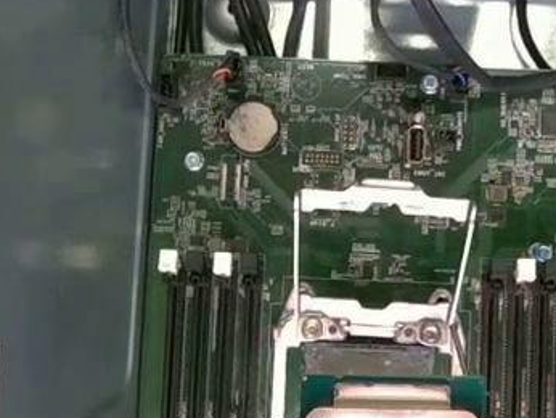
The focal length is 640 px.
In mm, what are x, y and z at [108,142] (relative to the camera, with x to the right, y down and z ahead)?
(-56, -23, 222)

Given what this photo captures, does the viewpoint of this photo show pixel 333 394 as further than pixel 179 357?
No

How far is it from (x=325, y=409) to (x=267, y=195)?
0.401ft

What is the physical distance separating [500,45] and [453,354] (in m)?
0.13

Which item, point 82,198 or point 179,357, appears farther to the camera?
point 179,357

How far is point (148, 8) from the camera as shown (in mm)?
255

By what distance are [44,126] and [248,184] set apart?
102mm

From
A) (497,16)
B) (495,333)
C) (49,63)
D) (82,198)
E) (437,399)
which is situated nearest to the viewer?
(437,399)

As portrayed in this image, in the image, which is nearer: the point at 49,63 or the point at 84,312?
the point at 49,63

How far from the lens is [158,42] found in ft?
0.88

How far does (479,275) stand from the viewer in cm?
24.9

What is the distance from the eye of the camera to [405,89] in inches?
10.10

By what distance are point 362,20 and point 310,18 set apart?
0.02 meters

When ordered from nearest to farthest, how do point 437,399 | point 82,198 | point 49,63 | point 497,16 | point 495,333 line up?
point 437,399 < point 49,63 < point 82,198 < point 495,333 < point 497,16

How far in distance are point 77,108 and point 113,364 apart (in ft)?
0.32

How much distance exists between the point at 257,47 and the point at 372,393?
16.9 centimetres

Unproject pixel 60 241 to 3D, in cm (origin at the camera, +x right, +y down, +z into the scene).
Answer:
(-6.1, 0.9, 19.0)

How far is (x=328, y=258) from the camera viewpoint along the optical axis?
25.7cm

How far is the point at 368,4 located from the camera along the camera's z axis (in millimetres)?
273

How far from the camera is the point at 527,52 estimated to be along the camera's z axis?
258 millimetres

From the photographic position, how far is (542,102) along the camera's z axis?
25.0 cm

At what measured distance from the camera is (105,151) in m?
0.22

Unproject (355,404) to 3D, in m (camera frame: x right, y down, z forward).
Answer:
(0.019, 0.046, 0.151)
